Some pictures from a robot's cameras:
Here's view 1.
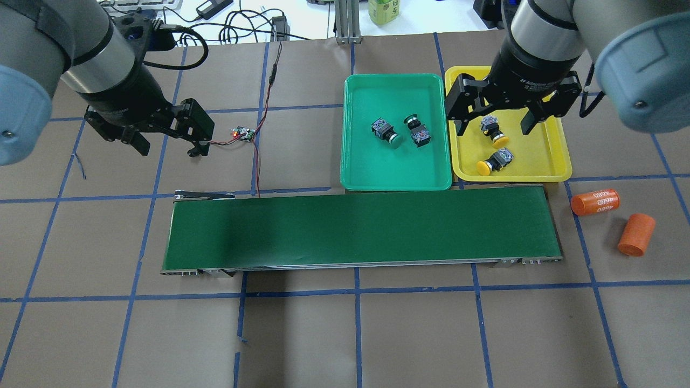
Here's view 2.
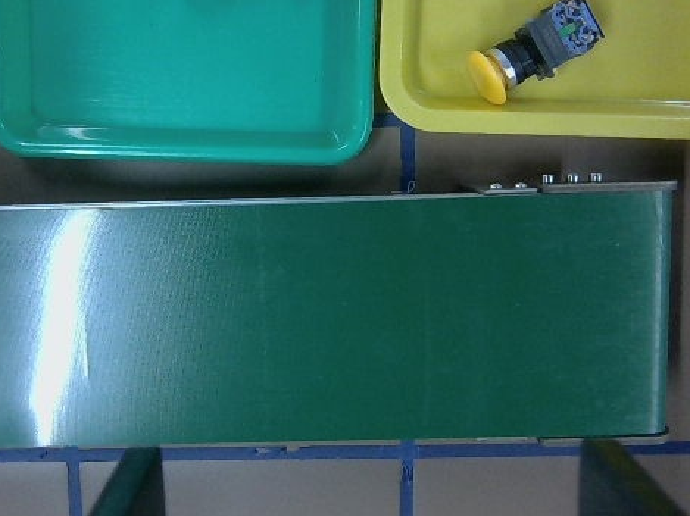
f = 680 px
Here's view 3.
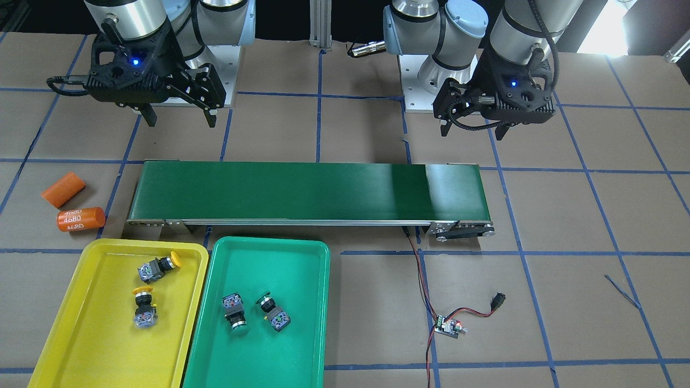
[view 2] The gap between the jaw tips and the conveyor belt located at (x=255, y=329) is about 256 millimetres.
